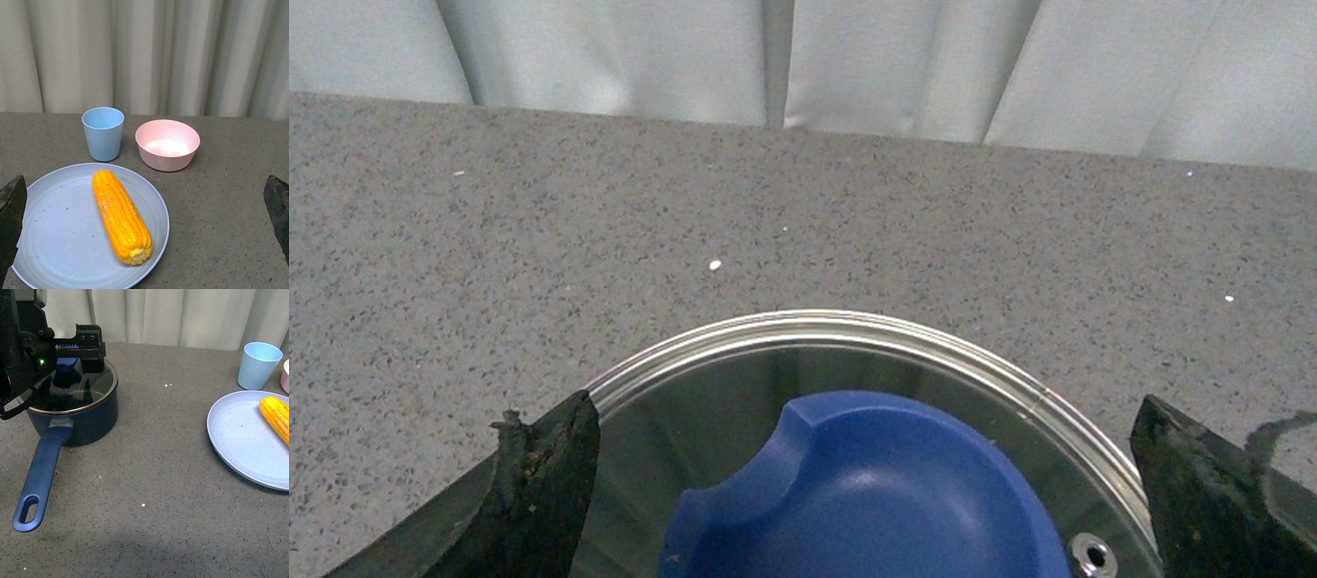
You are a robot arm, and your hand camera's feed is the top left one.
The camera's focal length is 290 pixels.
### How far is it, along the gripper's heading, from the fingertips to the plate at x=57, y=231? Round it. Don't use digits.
twenty centimetres

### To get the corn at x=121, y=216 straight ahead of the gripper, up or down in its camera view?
down

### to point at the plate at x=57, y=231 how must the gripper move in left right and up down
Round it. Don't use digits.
left by nine centimetres and down by twenty-eight centimetres

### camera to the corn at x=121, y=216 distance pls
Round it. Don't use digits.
thirty-eight centimetres

